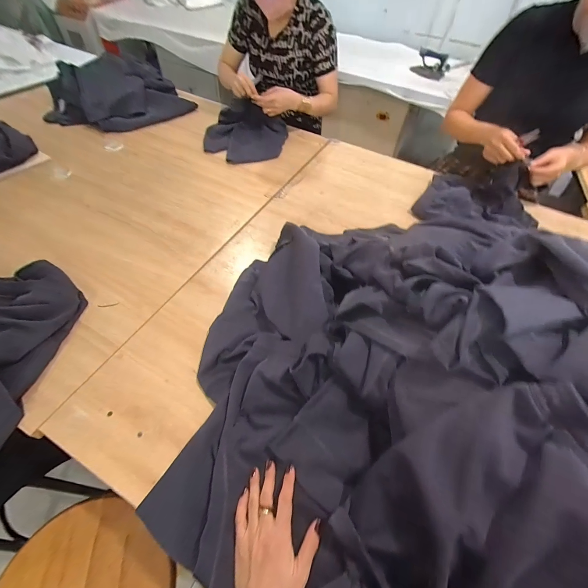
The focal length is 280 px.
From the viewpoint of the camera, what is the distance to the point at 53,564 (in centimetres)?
47.2

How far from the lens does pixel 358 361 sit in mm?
430

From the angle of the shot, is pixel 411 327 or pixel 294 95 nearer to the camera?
pixel 411 327

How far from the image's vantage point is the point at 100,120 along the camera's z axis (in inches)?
37.25

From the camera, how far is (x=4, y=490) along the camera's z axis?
534 mm

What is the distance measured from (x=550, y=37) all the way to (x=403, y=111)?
3.455 feet

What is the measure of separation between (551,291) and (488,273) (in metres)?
0.072

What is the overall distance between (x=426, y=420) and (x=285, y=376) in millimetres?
217

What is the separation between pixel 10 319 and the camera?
19.34 inches

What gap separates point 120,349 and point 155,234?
29.8 cm

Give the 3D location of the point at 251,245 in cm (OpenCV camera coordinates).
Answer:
(-11.0, -12.5, 73.3)

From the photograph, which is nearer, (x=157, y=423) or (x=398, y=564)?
(x=398, y=564)

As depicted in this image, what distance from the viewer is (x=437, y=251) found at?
40.7 cm

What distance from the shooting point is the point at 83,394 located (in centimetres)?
49.9

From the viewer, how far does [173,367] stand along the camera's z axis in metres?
0.537

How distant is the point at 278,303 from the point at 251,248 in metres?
0.235

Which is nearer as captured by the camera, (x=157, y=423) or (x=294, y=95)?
(x=157, y=423)

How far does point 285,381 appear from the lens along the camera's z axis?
47.2 centimetres

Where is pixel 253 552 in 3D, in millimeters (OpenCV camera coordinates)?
(-51, 327, 359)

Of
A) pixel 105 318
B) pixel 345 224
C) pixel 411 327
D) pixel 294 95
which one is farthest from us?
pixel 294 95

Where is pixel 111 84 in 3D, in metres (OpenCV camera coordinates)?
(-0.612, -0.703, 0.955)

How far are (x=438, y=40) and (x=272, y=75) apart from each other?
151.0 centimetres

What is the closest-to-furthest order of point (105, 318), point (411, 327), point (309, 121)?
point (411, 327)
point (105, 318)
point (309, 121)
